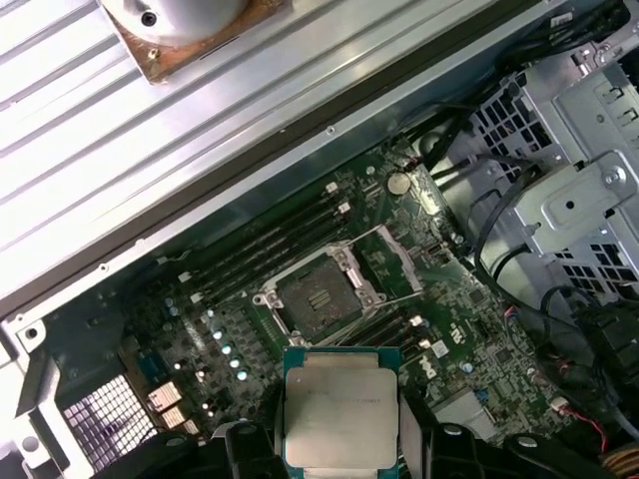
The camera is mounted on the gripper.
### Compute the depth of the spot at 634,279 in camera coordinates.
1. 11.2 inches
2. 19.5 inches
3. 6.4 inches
1

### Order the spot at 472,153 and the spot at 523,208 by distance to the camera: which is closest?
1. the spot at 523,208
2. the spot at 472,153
1

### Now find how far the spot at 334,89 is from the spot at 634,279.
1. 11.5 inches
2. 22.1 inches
1

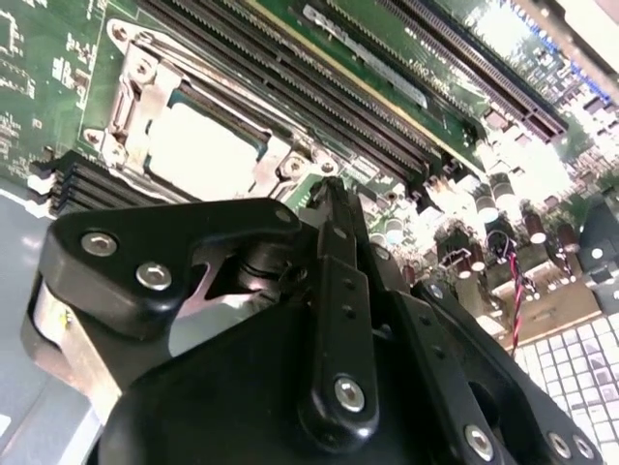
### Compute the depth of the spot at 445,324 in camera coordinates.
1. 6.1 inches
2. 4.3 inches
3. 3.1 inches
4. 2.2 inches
2

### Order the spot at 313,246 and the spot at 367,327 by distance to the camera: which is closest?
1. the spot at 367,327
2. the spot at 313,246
1

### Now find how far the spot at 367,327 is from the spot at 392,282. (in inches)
1.3 inches

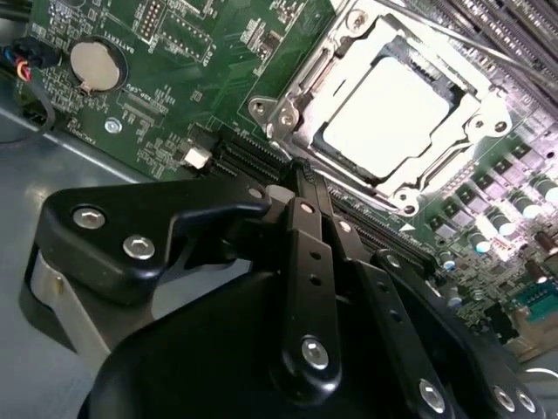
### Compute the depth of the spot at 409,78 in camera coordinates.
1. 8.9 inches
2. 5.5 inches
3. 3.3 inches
2

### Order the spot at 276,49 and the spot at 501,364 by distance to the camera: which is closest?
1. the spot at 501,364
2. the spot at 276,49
1

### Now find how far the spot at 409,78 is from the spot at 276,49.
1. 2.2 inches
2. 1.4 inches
1

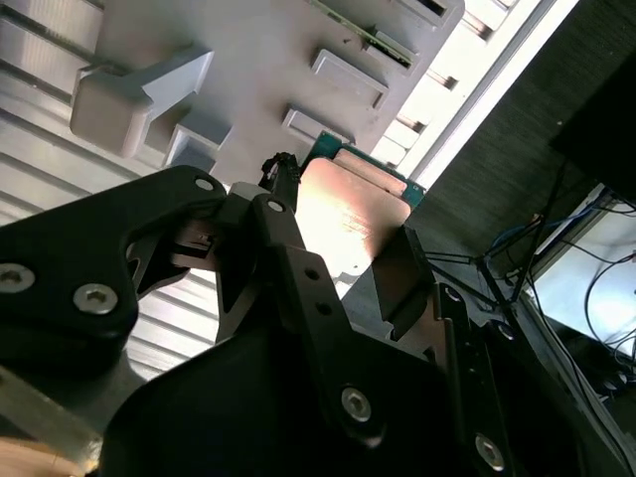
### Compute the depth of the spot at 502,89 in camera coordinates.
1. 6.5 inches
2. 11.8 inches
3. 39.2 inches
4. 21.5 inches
2

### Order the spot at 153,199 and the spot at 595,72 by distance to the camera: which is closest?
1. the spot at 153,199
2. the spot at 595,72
1

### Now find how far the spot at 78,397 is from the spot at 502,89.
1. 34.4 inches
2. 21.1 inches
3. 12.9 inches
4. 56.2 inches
3

